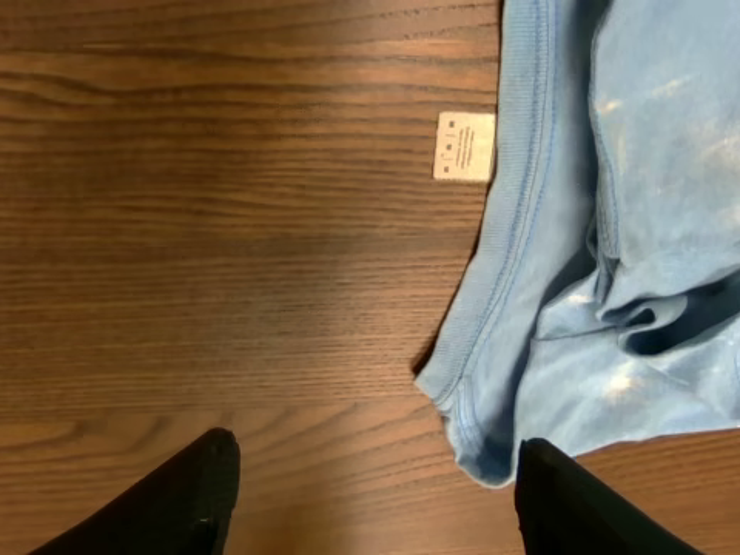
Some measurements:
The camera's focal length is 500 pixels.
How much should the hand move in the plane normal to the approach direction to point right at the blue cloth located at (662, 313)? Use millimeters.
right: 131 millimeters and down: 44 millimeters

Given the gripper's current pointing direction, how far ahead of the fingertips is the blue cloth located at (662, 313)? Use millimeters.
~130 millimeters

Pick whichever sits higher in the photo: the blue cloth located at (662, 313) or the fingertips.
the blue cloth located at (662, 313)

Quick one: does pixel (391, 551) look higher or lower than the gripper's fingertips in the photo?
lower

